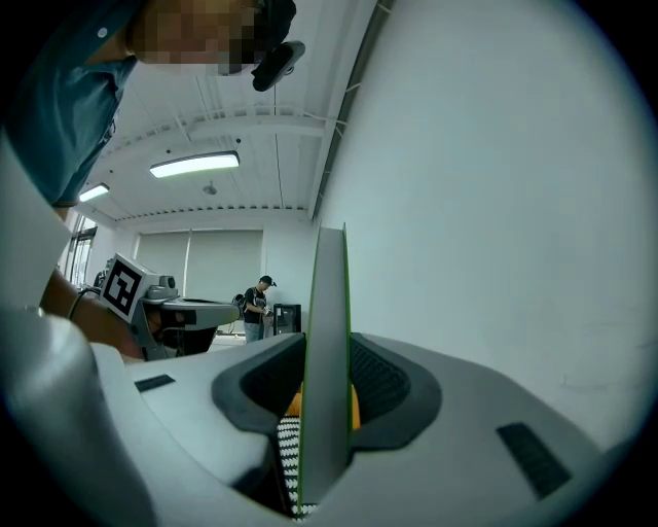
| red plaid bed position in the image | Not visible |
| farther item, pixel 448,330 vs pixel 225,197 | Pixel 225,197 |
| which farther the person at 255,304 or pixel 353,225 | The person at 255,304 |
